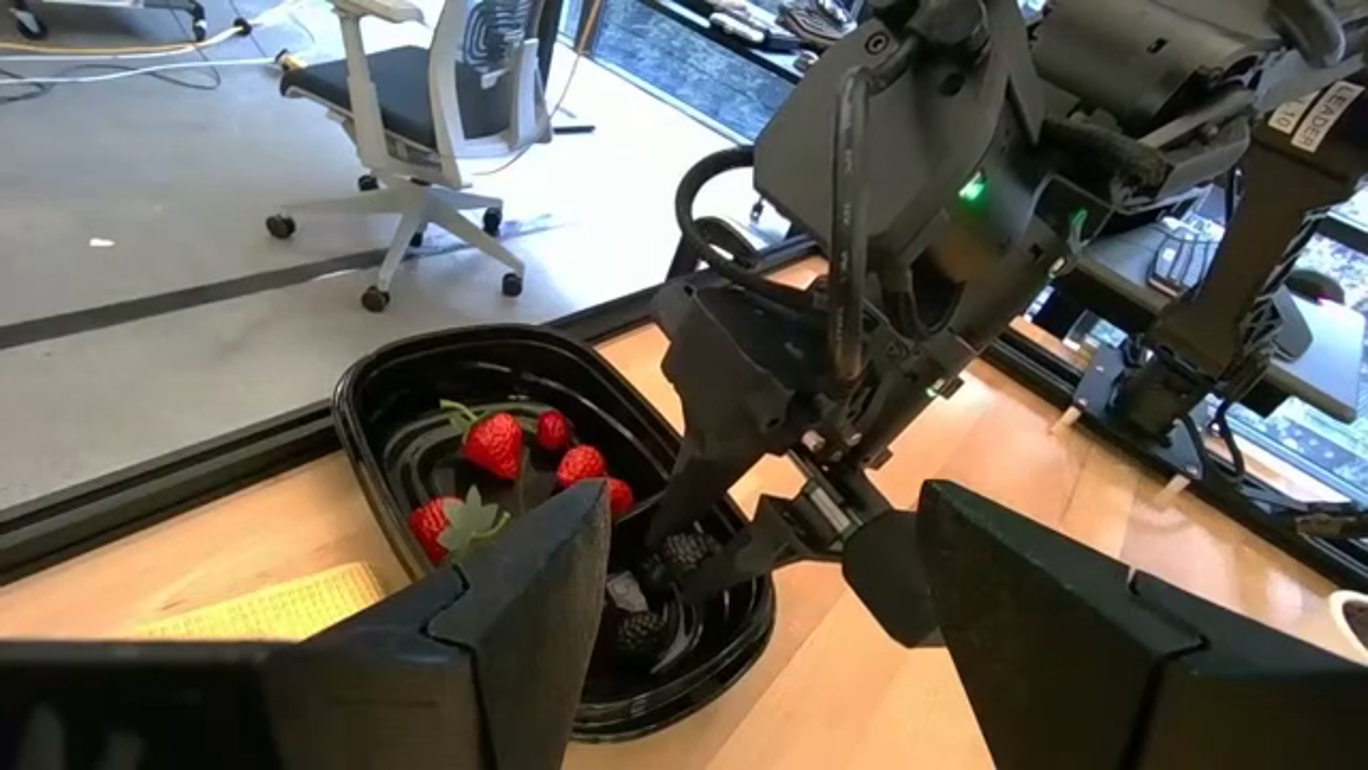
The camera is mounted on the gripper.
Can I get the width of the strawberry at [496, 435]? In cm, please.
3.0 cm
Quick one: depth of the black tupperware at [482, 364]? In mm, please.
390 mm
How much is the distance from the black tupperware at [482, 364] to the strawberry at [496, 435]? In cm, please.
4.4 cm
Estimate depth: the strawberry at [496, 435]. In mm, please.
374 mm
